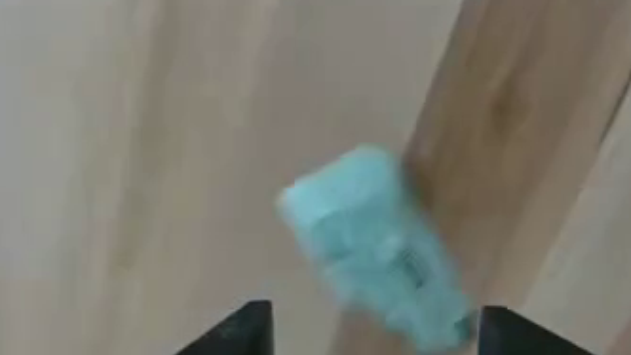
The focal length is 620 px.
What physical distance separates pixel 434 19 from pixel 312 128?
4.2cm

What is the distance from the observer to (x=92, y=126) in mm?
182

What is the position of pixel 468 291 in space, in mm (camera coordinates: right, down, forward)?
(42, 32, 167)

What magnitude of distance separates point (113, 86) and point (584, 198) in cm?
13.2

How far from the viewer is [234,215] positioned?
17.8cm

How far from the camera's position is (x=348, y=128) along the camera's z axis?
0.544ft

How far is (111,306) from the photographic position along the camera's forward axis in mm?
193

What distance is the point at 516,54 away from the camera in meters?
0.153

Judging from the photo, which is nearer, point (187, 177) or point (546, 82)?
point (546, 82)

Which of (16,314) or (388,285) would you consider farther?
(16,314)

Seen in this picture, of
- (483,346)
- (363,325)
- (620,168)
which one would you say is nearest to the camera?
(483,346)

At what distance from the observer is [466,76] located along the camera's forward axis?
157mm

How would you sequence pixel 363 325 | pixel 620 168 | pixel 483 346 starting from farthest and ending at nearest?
pixel 363 325, pixel 620 168, pixel 483 346

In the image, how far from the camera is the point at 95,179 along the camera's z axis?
18.5 centimetres

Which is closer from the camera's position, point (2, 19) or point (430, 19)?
point (430, 19)

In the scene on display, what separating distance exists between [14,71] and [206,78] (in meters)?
0.060

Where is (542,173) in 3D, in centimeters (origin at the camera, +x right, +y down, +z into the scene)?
(5.8, -0.1, 15.7)

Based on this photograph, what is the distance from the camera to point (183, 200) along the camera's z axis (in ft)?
0.593

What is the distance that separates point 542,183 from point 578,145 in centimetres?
1.3

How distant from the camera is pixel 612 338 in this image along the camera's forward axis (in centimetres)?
16.1

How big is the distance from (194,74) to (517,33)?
3.35 inches

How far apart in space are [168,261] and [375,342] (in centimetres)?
6.7

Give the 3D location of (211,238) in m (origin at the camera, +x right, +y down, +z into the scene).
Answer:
(-0.030, 0.018, 0.181)
